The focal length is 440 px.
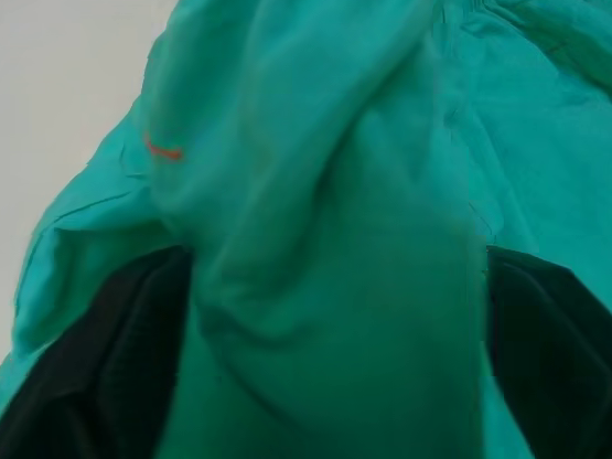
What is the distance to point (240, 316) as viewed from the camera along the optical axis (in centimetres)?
9.3

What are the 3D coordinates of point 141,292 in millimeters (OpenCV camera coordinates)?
(-28, 11, 73)

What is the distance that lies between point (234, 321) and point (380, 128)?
50mm

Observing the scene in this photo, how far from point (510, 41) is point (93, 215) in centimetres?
15.3

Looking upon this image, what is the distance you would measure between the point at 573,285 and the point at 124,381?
0.076 m

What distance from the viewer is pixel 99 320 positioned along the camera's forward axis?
0.220 ft

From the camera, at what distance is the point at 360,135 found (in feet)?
0.270

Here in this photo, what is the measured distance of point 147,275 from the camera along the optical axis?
0.076 m

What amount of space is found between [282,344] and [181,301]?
2.3cm

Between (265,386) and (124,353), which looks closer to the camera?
(124,353)

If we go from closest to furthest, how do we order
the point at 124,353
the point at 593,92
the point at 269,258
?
the point at 124,353, the point at 269,258, the point at 593,92

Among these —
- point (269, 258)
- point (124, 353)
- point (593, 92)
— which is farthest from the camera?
point (593, 92)

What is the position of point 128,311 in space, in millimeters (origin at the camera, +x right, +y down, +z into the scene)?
(-28, 13, 69)

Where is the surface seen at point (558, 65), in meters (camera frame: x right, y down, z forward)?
(0.093, -0.061, 0.161)

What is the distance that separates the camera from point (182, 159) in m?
0.092

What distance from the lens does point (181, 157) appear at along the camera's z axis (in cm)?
9.2

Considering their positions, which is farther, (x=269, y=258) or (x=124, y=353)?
(x=269, y=258)

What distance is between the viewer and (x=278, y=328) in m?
0.091

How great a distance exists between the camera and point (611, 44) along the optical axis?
153mm

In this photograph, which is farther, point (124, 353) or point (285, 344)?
point (285, 344)

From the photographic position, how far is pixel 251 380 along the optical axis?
9.5 cm
